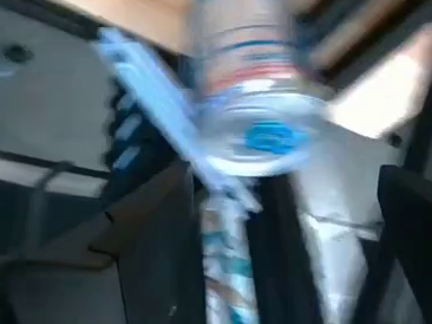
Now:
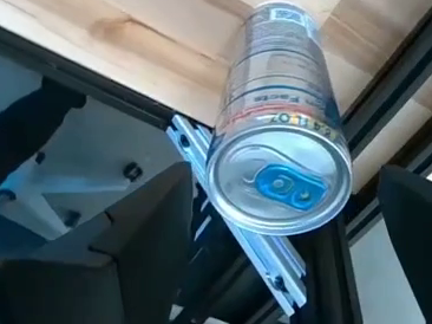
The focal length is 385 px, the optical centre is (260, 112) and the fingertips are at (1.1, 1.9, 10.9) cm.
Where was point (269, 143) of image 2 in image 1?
[260, 106]
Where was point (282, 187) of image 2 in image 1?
[270, 141]
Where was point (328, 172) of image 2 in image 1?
[306, 113]
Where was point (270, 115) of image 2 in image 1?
[260, 76]
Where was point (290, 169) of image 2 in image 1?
[278, 124]
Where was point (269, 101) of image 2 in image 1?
[255, 62]
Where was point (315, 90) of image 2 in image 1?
[286, 33]
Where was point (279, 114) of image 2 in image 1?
[268, 75]
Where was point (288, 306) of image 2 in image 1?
[241, 211]
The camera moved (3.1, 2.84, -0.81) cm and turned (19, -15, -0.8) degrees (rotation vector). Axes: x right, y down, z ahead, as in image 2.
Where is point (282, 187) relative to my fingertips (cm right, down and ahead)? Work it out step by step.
Match in image 1: (270, 141)
Lens distortion: small
Corrected for the turn = (270, 141) rotated by (-19, 15, 0.8) degrees = (379, 284)
Disparity in x = 379 - 282 = 97 px
Pixels from centre = 379 - 260 = 119 px
Depth = (focal length * move right - pixels from centre * move ahead) / disparity = (385 * 3.1 - 119 * (-0.81)) / 97 = (1193.5 - (-96.39)) / 97 = 1289.89 / 97 = 13.3 cm
Right of the camera = (x - centre x) * depth / focal length = (282 - 260) * 13.3 / 385 = 0.8 cm
Down from the camera = (y - centre y) * depth / focal length = (187 - 112) * 13.3 / 385 = 2.6 cm
From the fingertips = (right, down, depth) - fingertips = (0.8, 2.6, 13.3) - (1.1, 1.9, 10.9) = (-0.3, 0.7, 2.4) cm
Between the fingers? no
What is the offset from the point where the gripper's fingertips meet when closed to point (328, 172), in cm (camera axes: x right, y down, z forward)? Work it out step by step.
Match in image 1: (306, 113)
Lens distortion: small
Corrected for the turn = (306, 113) rotated by (-19, 15, 0.8) degrees = (420, 253)
Disparity in x = 420 - 328 = 92 px
Pixels from centre = 420 - 260 = 160 px
Depth = (focal length * move right - pixels from centre * move ahead) / disparity = (385 * 3.1 - 160 * (-0.81)) / 92 = (1193.5 - (-129.6)) / 92 = 1323.1 / 92 = 14.4 cm
Right of the camera = (x - centre x) * depth / focal length = (328 - 260) * 14.4 / 385 = 2.5 cm
Down from the camera = (y - centre y) * depth / focal length = (172 - 112) * 14.4 / 385 = 2.2 cm
From the fingertips = (right, down, depth) - fingertips = (2.5, 2.2, 14.4) - (1.1, 1.9, 10.9) = (1.4, 0.3, 3.5) cm
Between the fingers? no
